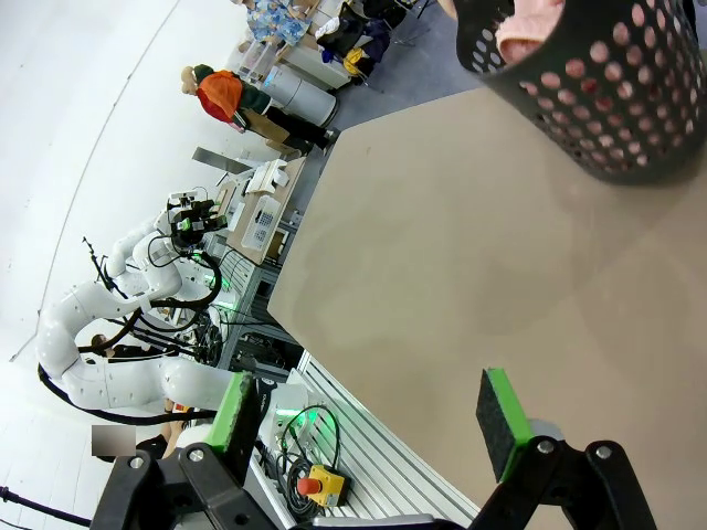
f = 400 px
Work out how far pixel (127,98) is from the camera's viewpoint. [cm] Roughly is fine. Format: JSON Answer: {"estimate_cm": 286}
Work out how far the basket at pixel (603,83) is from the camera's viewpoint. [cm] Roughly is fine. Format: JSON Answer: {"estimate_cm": 24}
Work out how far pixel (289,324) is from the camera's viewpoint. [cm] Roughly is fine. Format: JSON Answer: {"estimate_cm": 98}
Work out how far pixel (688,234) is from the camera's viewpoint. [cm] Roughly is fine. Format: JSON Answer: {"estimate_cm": 29}
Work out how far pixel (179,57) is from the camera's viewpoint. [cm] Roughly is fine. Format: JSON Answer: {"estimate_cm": 301}
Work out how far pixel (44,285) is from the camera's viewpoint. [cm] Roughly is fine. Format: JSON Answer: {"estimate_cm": 274}
